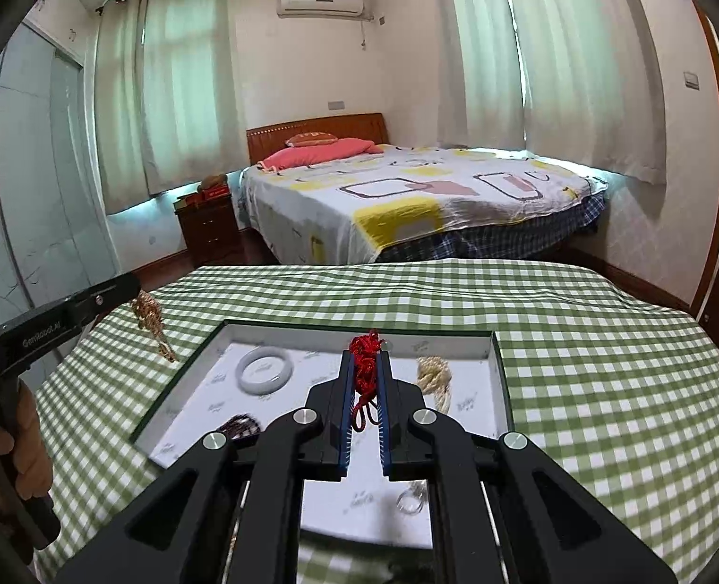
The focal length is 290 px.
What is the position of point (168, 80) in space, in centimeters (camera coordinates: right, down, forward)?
(-158.3, -172.6, 150.7)

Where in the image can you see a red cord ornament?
(366, 371)

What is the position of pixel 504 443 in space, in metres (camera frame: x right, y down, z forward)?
(0.039, 0.042, 0.065)

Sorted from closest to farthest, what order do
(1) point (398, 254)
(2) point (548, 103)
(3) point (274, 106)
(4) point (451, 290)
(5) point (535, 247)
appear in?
(4) point (451, 290) → (1) point (398, 254) → (5) point (535, 247) → (2) point (548, 103) → (3) point (274, 106)

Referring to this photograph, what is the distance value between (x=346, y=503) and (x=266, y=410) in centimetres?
12.8

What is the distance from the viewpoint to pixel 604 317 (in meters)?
0.306

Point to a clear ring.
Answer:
[409, 503]

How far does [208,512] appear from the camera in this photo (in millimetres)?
44

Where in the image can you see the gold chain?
(151,324)

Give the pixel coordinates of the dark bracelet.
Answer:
[241, 426]

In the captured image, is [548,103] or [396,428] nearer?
[396,428]

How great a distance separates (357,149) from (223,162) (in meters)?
1.127

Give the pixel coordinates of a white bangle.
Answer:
(265, 371)

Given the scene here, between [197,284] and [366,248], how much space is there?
14.99 inches

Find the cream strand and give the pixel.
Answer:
(434, 376)

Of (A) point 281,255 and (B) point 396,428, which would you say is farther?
(A) point 281,255

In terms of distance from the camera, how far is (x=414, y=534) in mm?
151

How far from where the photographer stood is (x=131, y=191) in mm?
1729

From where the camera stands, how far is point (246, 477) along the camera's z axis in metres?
0.066

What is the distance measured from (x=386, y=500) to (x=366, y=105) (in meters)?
3.117

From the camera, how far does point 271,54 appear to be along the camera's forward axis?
1901 millimetres

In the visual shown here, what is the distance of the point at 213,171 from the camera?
206.5cm

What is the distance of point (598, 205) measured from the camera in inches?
39.03
